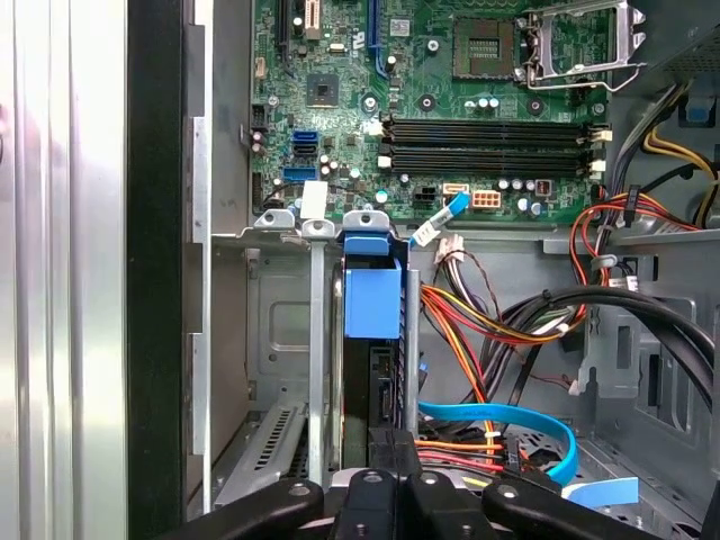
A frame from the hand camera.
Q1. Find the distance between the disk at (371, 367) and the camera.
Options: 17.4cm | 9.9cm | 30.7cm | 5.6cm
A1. 17.4cm

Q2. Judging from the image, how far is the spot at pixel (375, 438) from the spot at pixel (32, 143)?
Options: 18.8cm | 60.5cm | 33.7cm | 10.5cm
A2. 33.7cm

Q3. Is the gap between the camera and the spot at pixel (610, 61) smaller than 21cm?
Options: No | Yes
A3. No

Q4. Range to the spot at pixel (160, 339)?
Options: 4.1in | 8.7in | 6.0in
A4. 6.0in

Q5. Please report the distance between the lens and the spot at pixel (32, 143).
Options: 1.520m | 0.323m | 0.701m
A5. 0.323m

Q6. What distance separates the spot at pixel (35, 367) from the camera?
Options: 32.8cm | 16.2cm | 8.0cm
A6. 32.8cm

